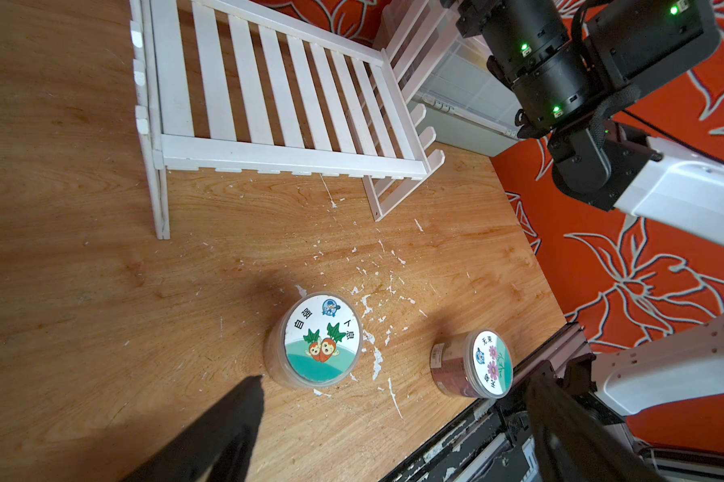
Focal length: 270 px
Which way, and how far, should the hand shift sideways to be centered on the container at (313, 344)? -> 7.4 centimeters left
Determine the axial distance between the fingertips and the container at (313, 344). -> 12.3 centimeters
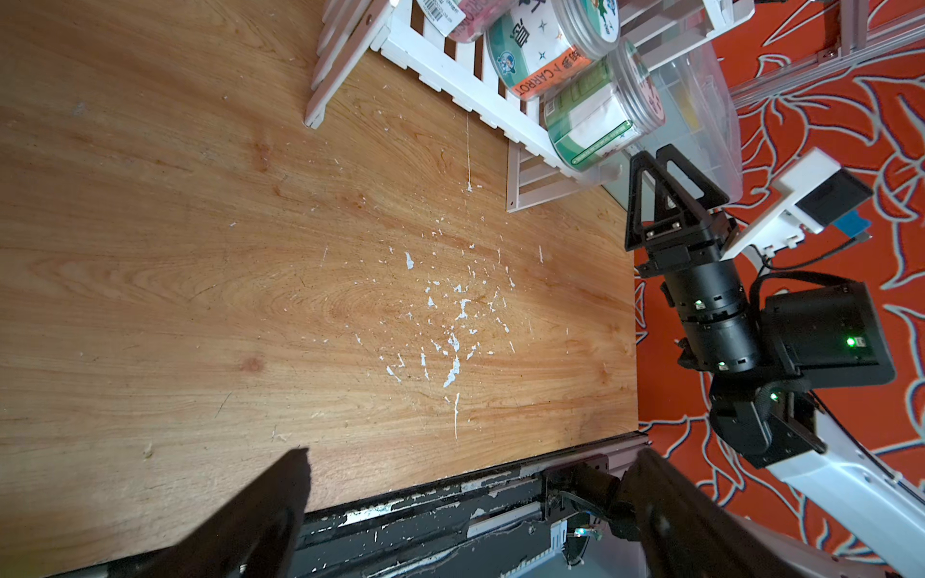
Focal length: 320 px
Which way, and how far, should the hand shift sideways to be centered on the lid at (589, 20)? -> 9.1 centimeters right
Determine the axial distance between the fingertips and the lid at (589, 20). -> 23.6 centimeters
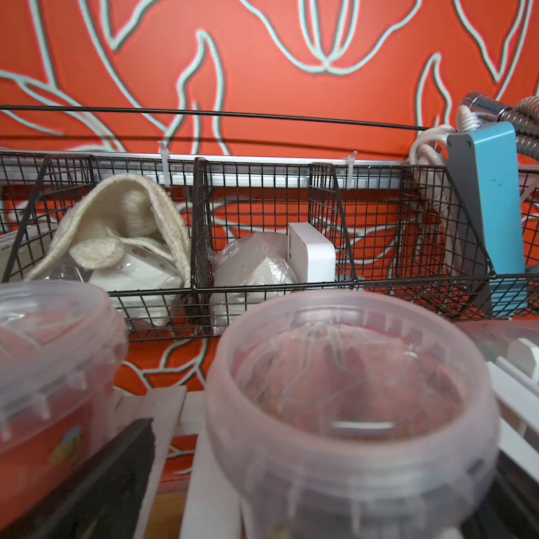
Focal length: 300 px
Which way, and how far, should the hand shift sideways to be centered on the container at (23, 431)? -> 5.8 centimeters left
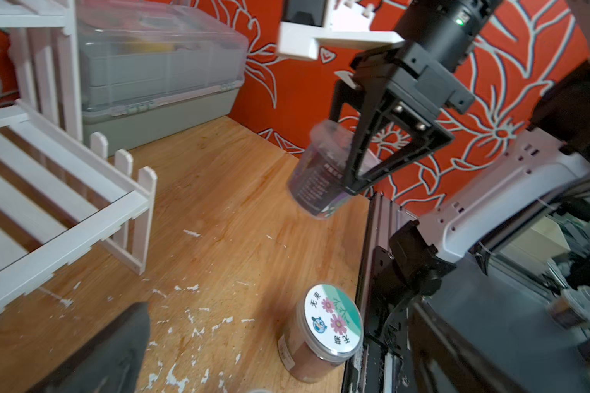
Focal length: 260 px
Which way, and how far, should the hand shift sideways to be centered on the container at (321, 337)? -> 5.2 centimeters right
